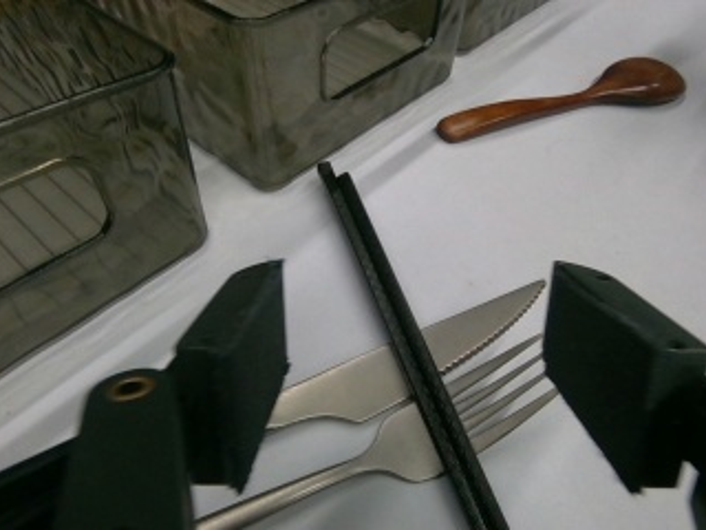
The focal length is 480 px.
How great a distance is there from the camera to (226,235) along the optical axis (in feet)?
0.67

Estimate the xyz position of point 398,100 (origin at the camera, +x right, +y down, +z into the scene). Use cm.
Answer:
(2.4, -8.8, 25.5)

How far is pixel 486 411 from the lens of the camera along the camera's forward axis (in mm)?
162

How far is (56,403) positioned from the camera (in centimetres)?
15.8

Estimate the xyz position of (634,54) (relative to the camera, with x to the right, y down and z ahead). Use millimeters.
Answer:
(195, -146, 321)

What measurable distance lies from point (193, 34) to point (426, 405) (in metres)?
0.16

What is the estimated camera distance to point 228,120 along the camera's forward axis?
0.660 ft

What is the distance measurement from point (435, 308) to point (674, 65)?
0.901ft

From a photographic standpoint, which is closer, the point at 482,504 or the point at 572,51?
the point at 482,504

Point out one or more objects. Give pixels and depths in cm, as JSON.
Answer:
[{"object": "knife", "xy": [393, 358], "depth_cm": 17.2}]

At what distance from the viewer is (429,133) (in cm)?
25.4

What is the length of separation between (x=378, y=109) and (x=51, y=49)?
145mm

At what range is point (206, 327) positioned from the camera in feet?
0.25

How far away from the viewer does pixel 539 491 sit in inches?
5.78

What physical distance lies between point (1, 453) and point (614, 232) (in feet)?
0.81

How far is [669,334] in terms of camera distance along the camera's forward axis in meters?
0.07

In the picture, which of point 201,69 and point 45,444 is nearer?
point 45,444
